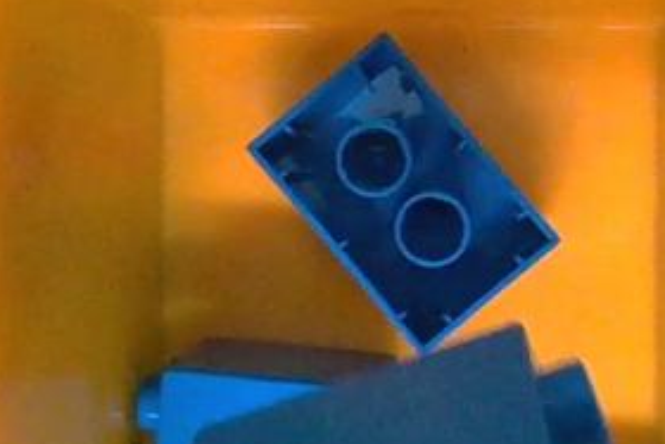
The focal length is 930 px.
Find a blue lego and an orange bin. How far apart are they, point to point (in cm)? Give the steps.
Blue lego: at (383, 169), depth ≈ 16.7 cm
Orange bin: at (656, 32), depth ≈ 18.0 cm
Gap in the image plane ≈ 5.9 cm
Depth gap = 18.0 - 16.7 = 1.3 cm
Straight-line distance = √(gap in the image plane² + depth gap²) = √(5.9² + 1.3²) = 6.0 cm
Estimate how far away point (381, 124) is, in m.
0.16
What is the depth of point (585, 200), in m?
0.18
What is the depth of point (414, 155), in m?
0.17
